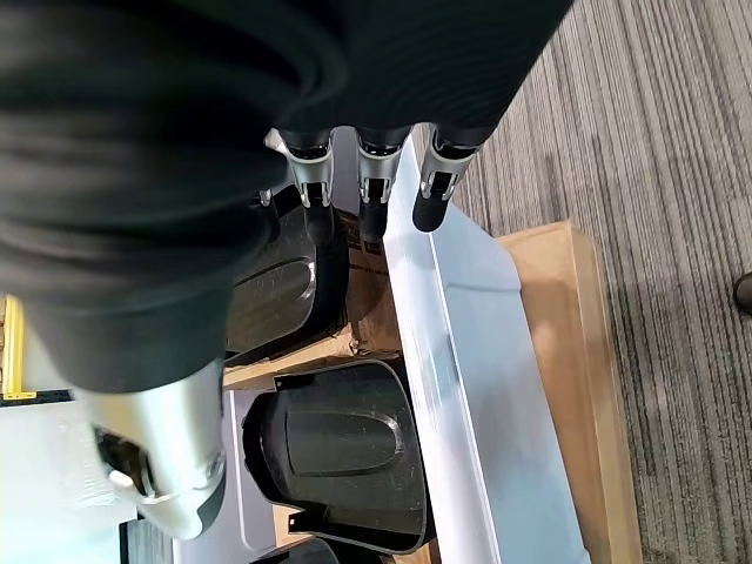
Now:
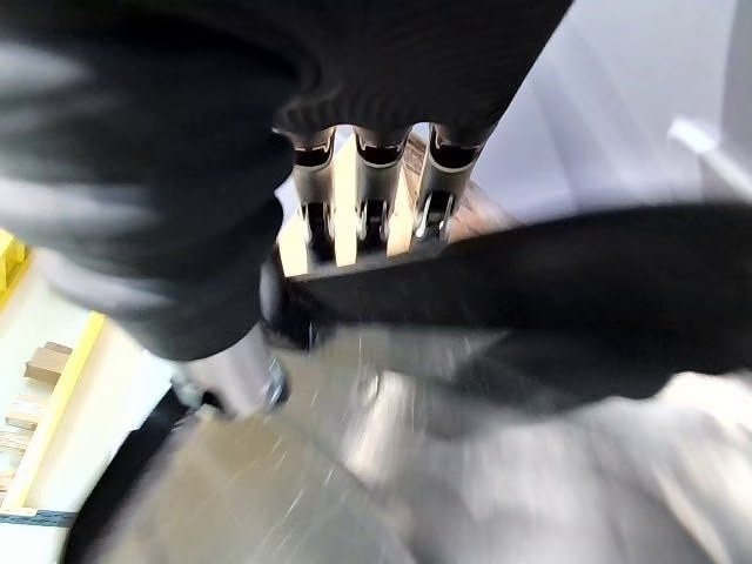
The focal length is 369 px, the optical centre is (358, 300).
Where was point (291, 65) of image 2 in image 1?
on the gripper
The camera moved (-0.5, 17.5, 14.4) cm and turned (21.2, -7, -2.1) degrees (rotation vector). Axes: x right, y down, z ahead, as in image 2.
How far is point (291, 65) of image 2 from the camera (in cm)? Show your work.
Match in image 1: it moves with the camera, so can't triangulate
Depth by eye ~ 5.4 cm
